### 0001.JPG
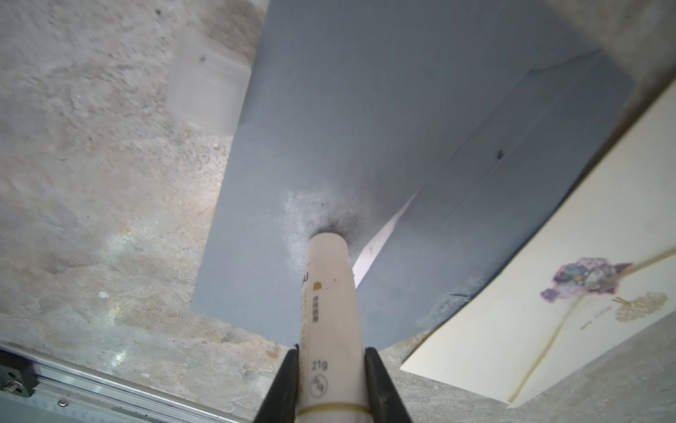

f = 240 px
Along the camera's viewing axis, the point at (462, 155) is 11 centimetres out.
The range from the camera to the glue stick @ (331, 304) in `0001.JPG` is 9 centimetres.
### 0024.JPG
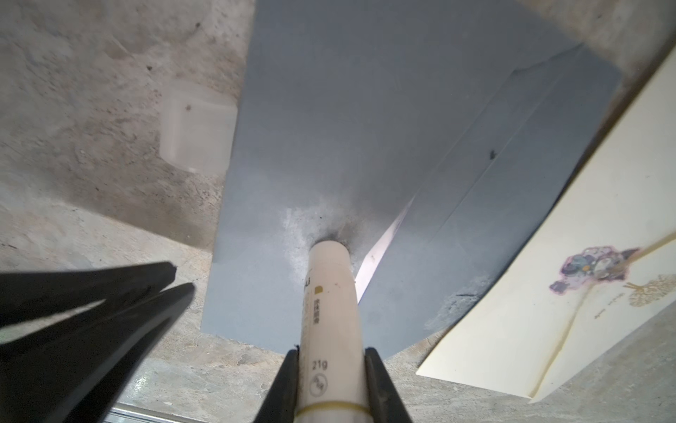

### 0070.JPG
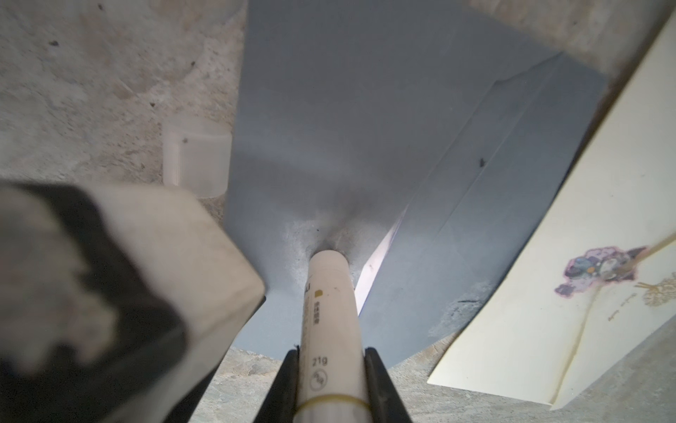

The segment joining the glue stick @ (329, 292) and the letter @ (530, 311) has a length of 13 centimetres.
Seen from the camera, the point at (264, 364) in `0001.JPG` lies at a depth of 21 centimetres.
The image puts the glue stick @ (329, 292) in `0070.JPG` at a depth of 10 centimetres.
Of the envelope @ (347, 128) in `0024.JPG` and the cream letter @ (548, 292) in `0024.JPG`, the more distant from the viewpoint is the cream letter.
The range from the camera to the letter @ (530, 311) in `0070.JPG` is 14 centimetres.
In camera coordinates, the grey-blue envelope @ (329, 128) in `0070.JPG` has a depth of 10 centimetres.
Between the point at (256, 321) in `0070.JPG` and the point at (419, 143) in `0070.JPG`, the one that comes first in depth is the point at (419, 143) in `0070.JPG`.
